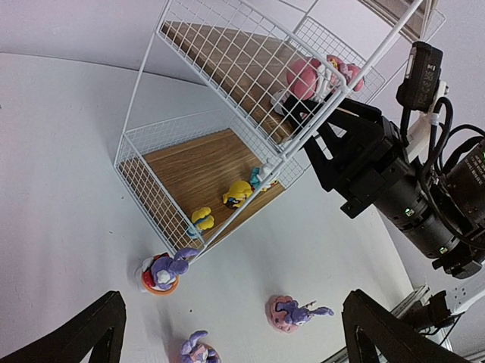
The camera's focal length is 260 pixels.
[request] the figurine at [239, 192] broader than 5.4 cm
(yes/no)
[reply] No
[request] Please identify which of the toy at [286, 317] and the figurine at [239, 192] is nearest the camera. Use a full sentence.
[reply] Depth-wise, of the toy at [286, 317] and the figurine at [239, 192], the nearer is the toy.
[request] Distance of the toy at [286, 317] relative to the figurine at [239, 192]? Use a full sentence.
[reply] distance from the figurine at [239, 192] to the toy at [286, 317] is roughly 21.0 cm
